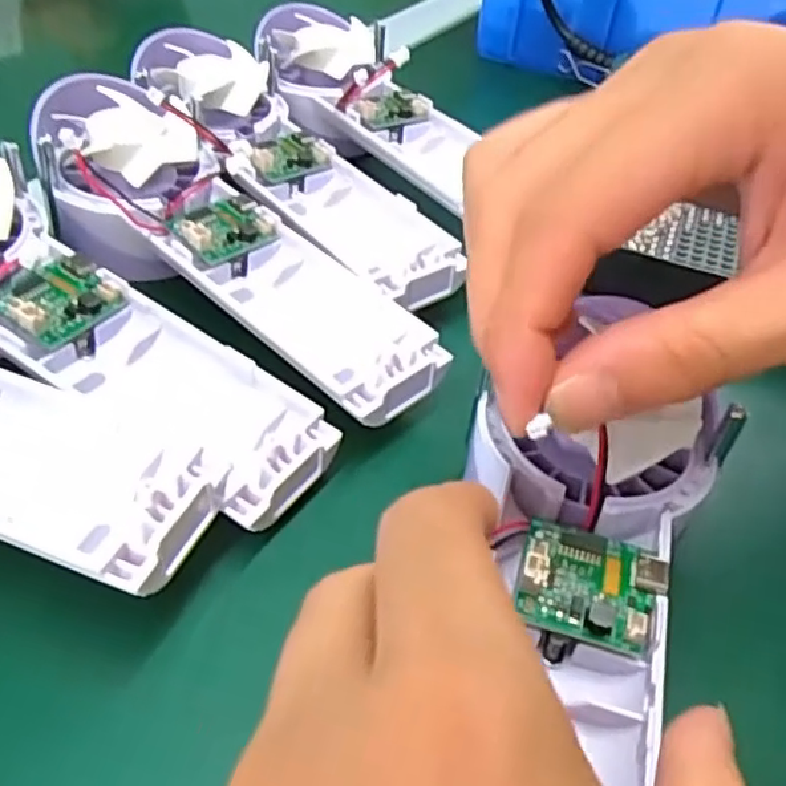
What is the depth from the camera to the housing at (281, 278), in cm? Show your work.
Edges: (34, 105), (408, 408)
Real span across the line of sight ≈ 16.3 cm
Span in the image = √((408 − 34)² + (408 − 105)²) = 481 px
Focal length ≈ 790 px
Distance from the camera = focal length × real span / span in the image = 790 × 16.3 / 481 = 26.8 cm
